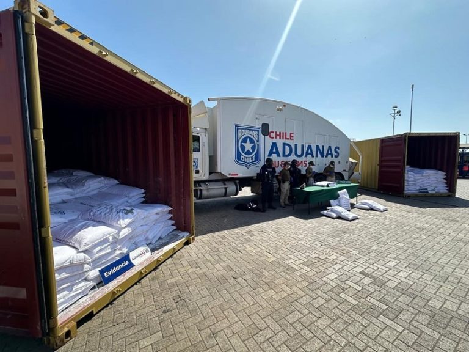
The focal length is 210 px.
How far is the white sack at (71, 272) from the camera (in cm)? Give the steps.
Edges: (54, 275), (89, 265)
Physical span ≈ 39.3 cm
Apparent span = sqrt((89 - 54)^2 + (275 - 265)^2) = 36 px
Depth = focal length * physical span / apparent span = 210 * 39.3 / 36 = 229.2 cm
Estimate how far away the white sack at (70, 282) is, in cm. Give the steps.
Edges: (56, 286), (86, 275)
Physical span ≈ 35.0 cm
Apparent span = sqrt((86 - 56)^2 + (286 - 275)^2) = 32 px
Depth = focal length * physical span / apparent span = 210 * 35.0 / 32 = 229.7 cm
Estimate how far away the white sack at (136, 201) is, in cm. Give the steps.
Edges: (128, 203), (144, 198)
Physical span ≈ 34.6 cm
Apparent span = sqrt((144 - 128)^2 + (203 - 198)^2) = 17 px
Depth = focal length * physical span / apparent span = 210 * 34.6 / 17 = 427.4 cm
